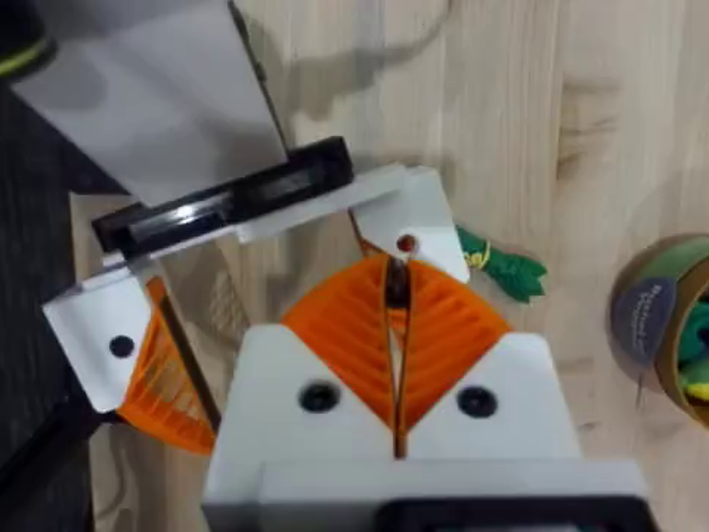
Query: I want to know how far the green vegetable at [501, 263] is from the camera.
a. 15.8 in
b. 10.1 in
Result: a.
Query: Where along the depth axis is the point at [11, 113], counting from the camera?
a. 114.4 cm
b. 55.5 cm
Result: a.
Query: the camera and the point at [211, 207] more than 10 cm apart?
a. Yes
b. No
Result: a.
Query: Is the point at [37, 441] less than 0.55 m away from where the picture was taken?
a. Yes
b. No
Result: a.
